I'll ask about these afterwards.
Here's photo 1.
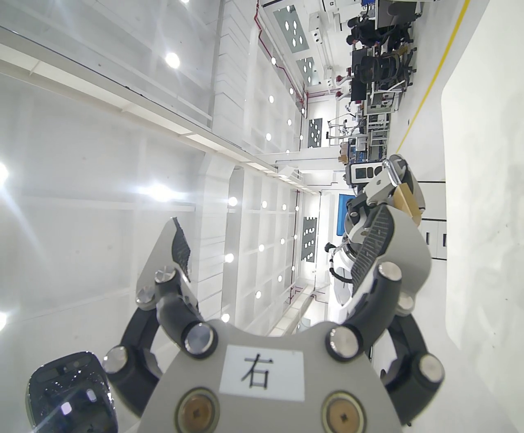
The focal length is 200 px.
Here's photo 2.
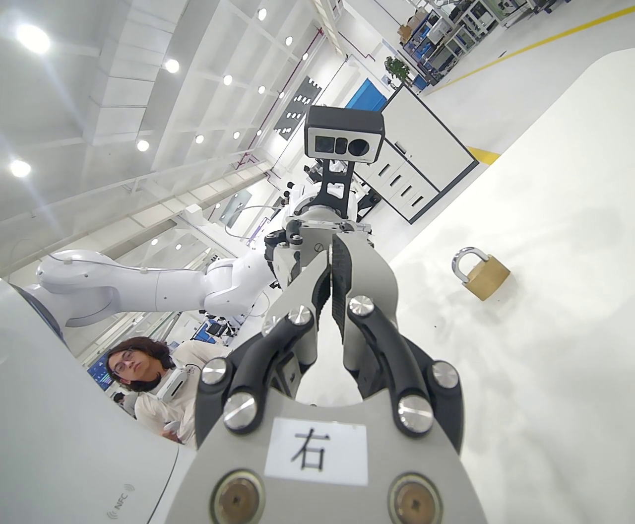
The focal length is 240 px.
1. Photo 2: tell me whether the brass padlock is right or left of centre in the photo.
Right
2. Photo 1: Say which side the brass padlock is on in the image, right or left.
Right
